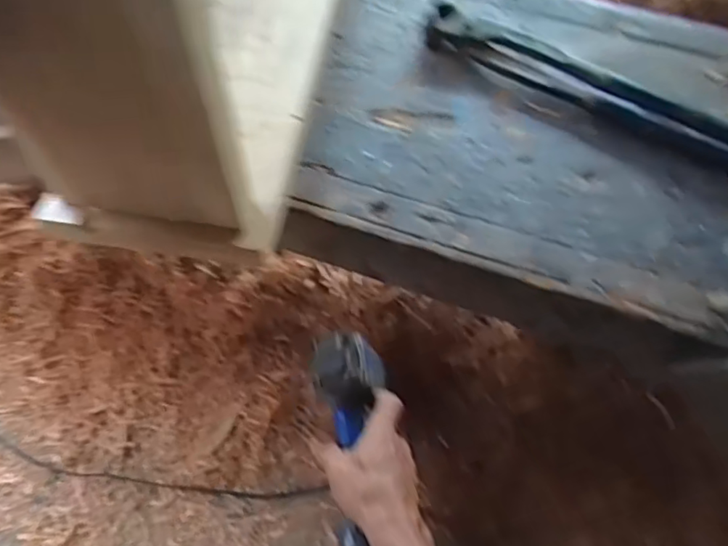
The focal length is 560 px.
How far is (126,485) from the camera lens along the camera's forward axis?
67.6 cm

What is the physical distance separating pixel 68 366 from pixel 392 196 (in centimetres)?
60.7

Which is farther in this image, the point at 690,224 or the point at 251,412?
the point at 251,412

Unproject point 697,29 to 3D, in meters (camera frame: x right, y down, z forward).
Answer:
(0.246, -0.180, 0.407)

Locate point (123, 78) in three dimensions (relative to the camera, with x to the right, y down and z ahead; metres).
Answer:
(-0.086, -0.070, 0.196)

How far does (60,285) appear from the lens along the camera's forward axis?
728 millimetres

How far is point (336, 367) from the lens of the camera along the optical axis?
534mm

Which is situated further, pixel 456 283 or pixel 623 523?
pixel 623 523

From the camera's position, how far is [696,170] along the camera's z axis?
33.2 cm

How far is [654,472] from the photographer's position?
0.634 m

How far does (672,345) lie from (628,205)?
83 millimetres

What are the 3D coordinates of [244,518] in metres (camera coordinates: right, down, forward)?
(-0.142, 0.290, 0.662)

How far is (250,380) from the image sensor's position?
28.15 inches

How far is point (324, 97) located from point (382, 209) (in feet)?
0.308

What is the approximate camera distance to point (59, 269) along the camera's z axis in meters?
0.729

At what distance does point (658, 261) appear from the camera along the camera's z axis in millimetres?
299

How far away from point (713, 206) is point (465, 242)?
0.152m

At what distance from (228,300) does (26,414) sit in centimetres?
32.2

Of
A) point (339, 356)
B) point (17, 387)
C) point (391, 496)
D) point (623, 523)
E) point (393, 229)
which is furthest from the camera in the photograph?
point (17, 387)

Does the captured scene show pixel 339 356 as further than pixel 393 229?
Yes

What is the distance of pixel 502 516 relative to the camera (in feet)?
2.129

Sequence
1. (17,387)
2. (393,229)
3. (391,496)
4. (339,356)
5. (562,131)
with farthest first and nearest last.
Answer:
(17,387) > (339,356) > (391,496) > (562,131) > (393,229)

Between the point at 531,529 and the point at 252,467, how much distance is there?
33.8 cm
